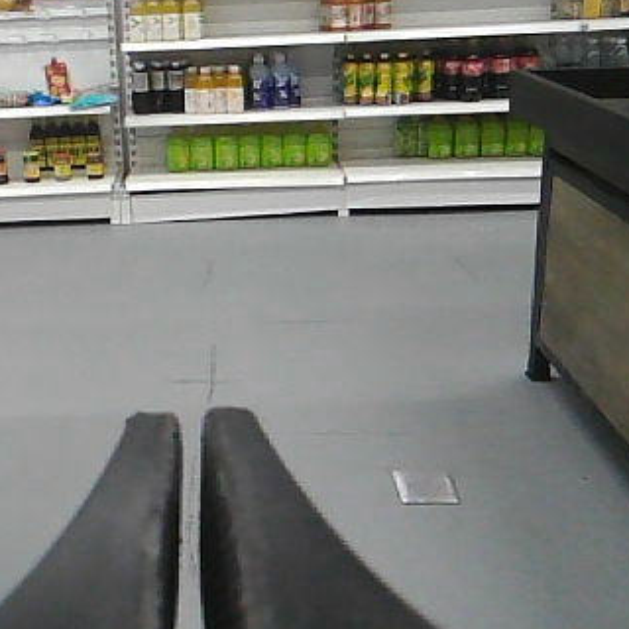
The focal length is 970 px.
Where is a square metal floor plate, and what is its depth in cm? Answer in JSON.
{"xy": [417, 486], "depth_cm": 193.5}
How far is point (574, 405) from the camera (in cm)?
223.3
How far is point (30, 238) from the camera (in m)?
3.777
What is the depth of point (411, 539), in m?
1.761
